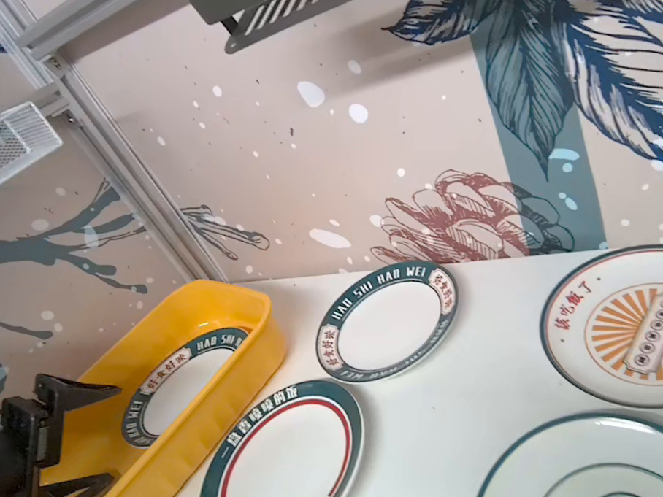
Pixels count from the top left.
<question>What's the depth to the surface at [9, 103]?</question>
<answer>approx. 69.8 cm</answer>
<question>distance from camera to the surface at [7, 14]?</question>
<answer>approx. 68.1 cm</answer>
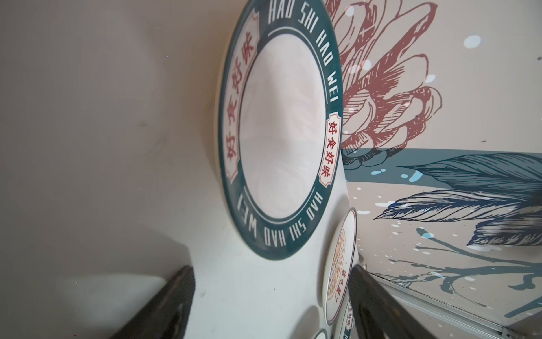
<question>What's the depth to the surface at [306, 110]?</question>
<answer>approx. 17.7 cm</answer>
<question>distance from camera to the surface at [121, 95]?</question>
<answer>approx. 6.5 cm</answer>
